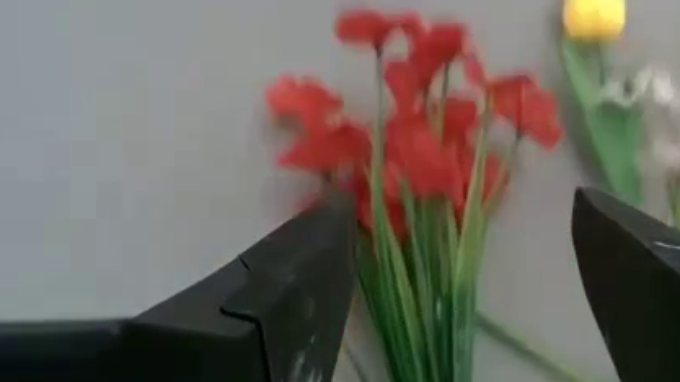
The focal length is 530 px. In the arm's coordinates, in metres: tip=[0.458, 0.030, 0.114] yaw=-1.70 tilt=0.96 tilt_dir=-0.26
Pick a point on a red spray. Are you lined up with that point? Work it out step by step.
Red spray: pixel (410, 137)
Going straight down, the gripper lands at: (396, 322)
Offset right in the image ≈ 0.002 m
Offset up in the image ≈ 0.066 m
Image right, in the arm's axes = (cos(yaw), sin(yaw)) = (cos(-1.70), sin(-1.70)) = (-0.129, -0.992)
Image up, in the arm's axes = (-sin(yaw), cos(yaw)) = (0.992, -0.129)
Move = offset right × image right + offset up × image up = 0.002 × (-0.129, -0.992) + 0.066 × (0.992, -0.129) = (0.065, -0.010) m
Goal = tip + move = (0.458, 0.030) + (0.065, -0.010) = (0.523, 0.020) m
Length of the move = √(0.065² + (-0.010)²) = 0.066 m
Lined up (within 0.02 m)? 0.066 ≥ 0.02, so no
